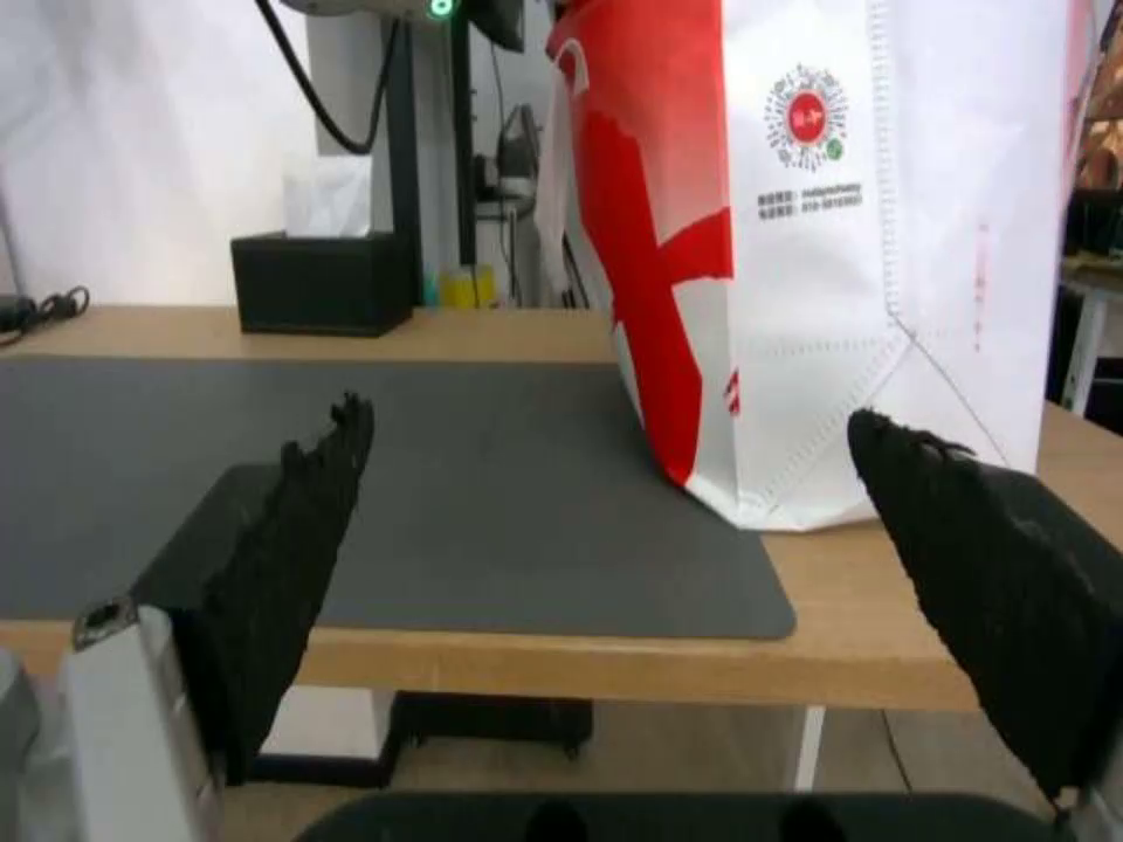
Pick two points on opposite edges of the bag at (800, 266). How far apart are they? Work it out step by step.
Real size ≈ 27.3 cm
Endpoints: (598, 266), (1058, 266)
Apparent size = 1058 − 598 = 460 px
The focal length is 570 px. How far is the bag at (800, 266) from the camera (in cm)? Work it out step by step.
Depth = focal length × real size / apparent size = 570 × 27.3 / 460 = 33.8 cm
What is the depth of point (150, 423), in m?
0.498
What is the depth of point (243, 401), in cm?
54.2
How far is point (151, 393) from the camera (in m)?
0.560
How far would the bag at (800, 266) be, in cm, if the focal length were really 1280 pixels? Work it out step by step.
Depth = focal length × real size / apparent size = 1280 × 27.3 / 460 = 76.0 cm
